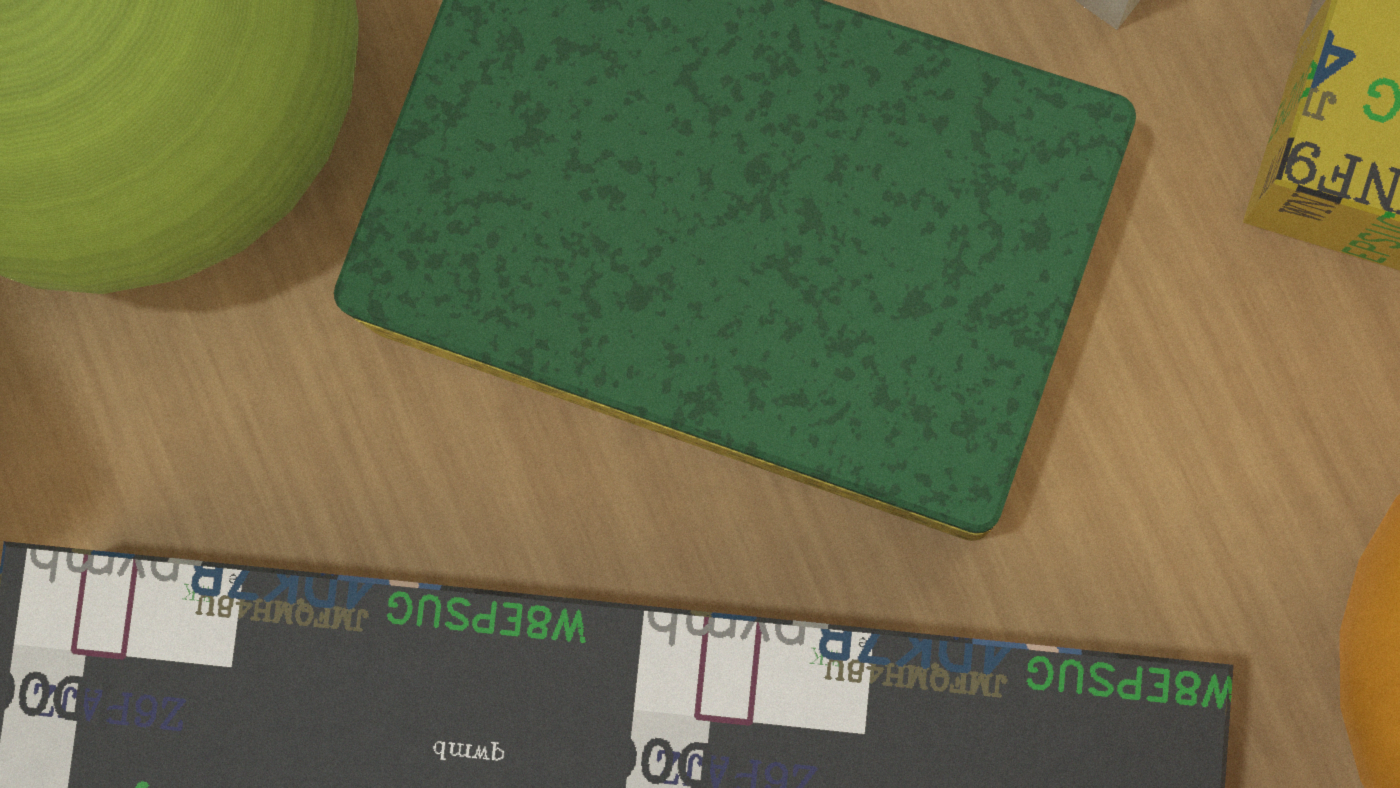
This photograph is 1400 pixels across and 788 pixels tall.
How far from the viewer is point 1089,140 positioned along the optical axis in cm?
33.0

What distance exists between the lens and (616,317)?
333 mm

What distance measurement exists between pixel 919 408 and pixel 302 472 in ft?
0.355

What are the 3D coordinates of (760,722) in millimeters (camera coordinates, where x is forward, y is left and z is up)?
(311, -9, -48)

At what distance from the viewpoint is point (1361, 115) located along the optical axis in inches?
12.73

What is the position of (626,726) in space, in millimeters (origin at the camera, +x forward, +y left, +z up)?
(313, 11, -49)

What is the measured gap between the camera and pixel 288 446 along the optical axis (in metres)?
0.362

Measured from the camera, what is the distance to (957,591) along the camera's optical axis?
0.349 m

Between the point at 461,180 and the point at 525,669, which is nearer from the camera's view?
the point at 525,669

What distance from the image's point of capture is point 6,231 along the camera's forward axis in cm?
31.1

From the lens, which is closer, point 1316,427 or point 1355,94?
point 1355,94

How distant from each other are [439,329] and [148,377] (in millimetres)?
63

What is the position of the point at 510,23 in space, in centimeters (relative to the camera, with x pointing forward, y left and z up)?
(34.1, 3.1, 6.0)

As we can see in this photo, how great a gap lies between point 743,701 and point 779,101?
9.5cm

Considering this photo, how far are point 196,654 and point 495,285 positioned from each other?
0.073 metres

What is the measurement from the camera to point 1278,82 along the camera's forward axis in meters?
0.355

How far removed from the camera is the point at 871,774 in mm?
309

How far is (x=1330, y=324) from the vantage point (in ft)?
1.147

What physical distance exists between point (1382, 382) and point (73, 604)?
0.212 m

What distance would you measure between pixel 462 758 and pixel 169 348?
0.099m

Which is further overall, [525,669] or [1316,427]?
[1316,427]
